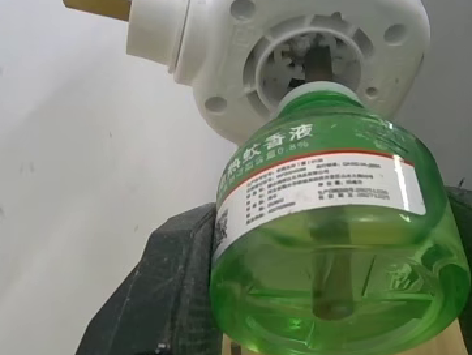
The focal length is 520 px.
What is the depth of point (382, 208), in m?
0.072
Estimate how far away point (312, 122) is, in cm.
8.6
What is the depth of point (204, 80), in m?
0.125
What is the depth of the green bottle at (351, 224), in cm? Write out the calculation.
Actual span ≈ 3.8 cm
Endpoints: (217, 214), (458, 233)
Span in pixels = √((458 - 217)² + (233 - 214)²) = 242 px
Depth = focal length · actual span / span in pixels = 520 · 3.8 / 242 = 8.2 cm
